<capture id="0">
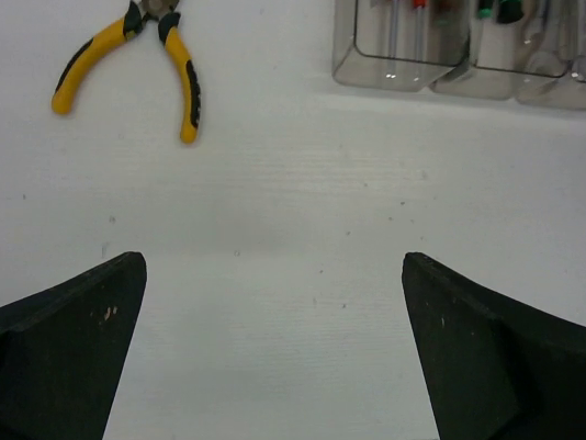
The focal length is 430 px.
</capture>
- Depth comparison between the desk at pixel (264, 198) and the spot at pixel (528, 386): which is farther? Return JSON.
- {"answer": "desk at pixel (264, 198)"}
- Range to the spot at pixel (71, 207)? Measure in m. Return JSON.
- {"answer_m": 0.295}
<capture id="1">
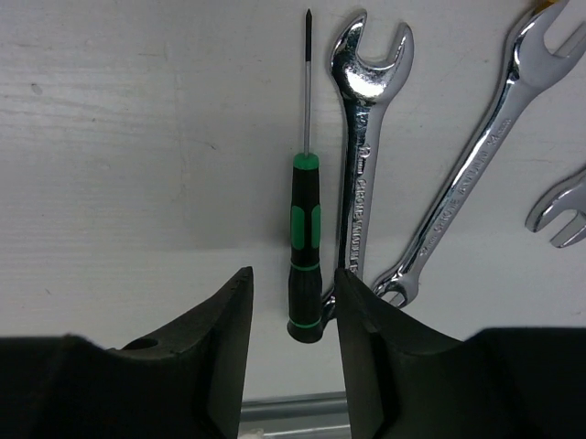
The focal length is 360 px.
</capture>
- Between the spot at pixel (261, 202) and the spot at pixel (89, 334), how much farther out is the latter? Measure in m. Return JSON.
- {"answer_m": 0.031}
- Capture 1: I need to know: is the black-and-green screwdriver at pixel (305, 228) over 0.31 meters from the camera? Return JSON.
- {"answer": false}
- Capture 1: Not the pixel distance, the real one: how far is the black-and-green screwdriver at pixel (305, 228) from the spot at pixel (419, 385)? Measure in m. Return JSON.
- {"answer_m": 0.100}
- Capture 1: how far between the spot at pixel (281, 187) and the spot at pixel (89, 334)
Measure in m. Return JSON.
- {"answer_m": 0.127}
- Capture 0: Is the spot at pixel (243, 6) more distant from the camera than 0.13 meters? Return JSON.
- {"answer": true}
